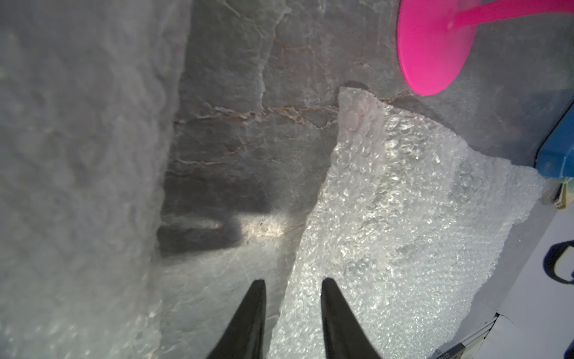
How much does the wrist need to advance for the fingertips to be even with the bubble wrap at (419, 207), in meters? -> approximately 0.078 meters
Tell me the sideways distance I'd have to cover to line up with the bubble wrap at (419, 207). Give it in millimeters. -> 110 millimeters right
